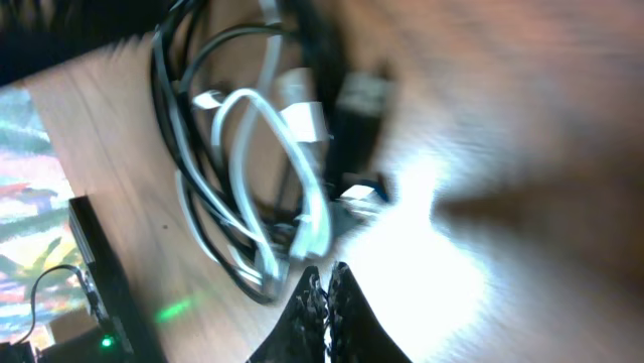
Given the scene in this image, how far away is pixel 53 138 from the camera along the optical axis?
52.5cm

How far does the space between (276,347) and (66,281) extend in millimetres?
1459

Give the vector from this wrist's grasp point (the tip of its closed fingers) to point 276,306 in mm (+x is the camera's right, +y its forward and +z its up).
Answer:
(-24, 88, -36)

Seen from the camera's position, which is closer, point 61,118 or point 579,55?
point 579,55

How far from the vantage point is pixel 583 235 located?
8.3 centimetres

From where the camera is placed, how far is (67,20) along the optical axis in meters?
0.080

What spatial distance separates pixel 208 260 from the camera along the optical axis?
230mm

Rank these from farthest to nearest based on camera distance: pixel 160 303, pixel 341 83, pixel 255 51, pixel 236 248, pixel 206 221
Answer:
1. pixel 160 303
2. pixel 206 221
3. pixel 236 248
4. pixel 255 51
5. pixel 341 83

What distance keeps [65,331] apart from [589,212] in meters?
0.487

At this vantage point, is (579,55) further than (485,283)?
No

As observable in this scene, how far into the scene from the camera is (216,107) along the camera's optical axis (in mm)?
180

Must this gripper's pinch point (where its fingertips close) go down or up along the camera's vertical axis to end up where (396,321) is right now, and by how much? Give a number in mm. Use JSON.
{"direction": "down", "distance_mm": 21}

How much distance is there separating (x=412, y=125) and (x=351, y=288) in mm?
57

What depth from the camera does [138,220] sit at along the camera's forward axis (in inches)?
12.45

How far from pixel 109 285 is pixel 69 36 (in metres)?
0.388

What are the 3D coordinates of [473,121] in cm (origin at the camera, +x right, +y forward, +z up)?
(4.5, 9.5, 1.7)

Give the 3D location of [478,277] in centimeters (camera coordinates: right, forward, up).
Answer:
(5.1, 10.3, -3.1)

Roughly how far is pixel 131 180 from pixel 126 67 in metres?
0.105

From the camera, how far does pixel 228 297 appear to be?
0.220 meters

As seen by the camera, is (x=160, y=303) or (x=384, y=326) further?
(x=160, y=303)

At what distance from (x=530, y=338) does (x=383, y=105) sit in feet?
0.279

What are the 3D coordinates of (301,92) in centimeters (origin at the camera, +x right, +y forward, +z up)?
(-0.7, 13.4, 3.6)

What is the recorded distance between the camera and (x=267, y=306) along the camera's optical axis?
0.622 feet

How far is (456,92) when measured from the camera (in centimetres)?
9.6

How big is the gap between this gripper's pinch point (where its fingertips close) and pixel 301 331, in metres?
0.029

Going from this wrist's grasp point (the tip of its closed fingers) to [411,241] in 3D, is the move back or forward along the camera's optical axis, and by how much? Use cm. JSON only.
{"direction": "forward", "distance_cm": 2.2}

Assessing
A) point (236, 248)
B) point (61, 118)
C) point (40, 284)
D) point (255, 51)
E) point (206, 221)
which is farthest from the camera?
point (40, 284)
